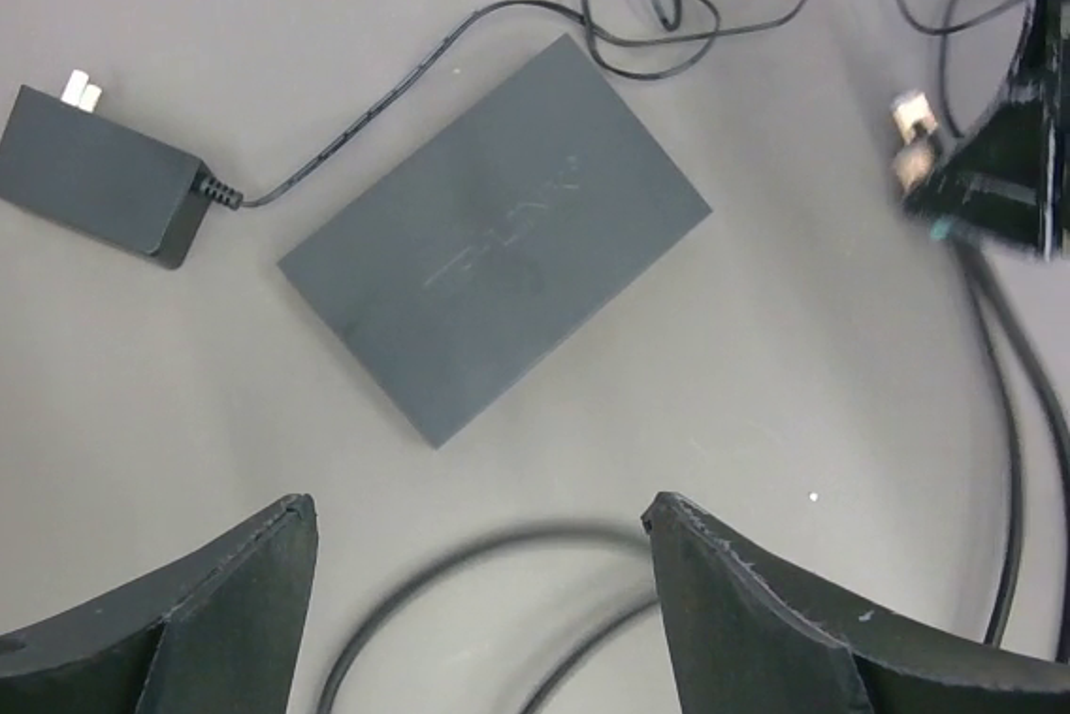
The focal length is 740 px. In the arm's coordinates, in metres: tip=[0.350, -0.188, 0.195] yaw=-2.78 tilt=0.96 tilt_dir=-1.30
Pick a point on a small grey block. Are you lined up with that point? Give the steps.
Small grey block: at (453, 275)
Spot straight below the gripper: (433, 496)
Offset right in the picture ≈ 0.007 m
Offset up in the picture ≈ 0.092 m
Picture right, in the arm's axes = (cos(yaw), sin(yaw)) = (cos(-2.78), sin(-2.78)) = (-0.935, -0.354)
Picture up, in the arm's axes = (-sin(yaw), cos(yaw)) = (0.354, -0.935)
Move = offset right × picture right + offset up × picture up = 0.007 × (-0.935, -0.354) + 0.092 × (0.354, -0.935) = (0.026, -0.088) m
Goal = tip + move = (0.350, -0.188) + (0.026, -0.088) = (0.376, -0.276) m
Distance to move = √(0.026² + (-0.088)²) = 0.092 m
Lined up (within 0.02 m)? 0.092 ≥ 0.02, so no
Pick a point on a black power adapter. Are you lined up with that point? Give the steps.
Black power adapter: at (72, 166)
Spot straight below the gripper: (433, 496)
Offset right in the picture ≈ -0.143 m
Offset up in the picture ≈ 0.128 m
Picture right, in the arm's axes = (cos(yaw), sin(yaw)) = (cos(-2.78), sin(-2.78)) = (-0.935, -0.354)
Picture up, in the arm's axes = (-sin(yaw), cos(yaw)) = (0.354, -0.935)
Move = offset right × picture right + offset up × picture up = -0.143 × (-0.935, -0.354) + 0.128 × (0.354, -0.935) = (0.179, -0.069) m
Goal = tip + move = (0.350, -0.188) + (0.179, -0.069) = (0.529, -0.257) m
Distance to move = √(0.179² + (-0.069)²) = 0.192 m
Lined up (within 0.02 m)? 0.192 ≥ 0.02, so no
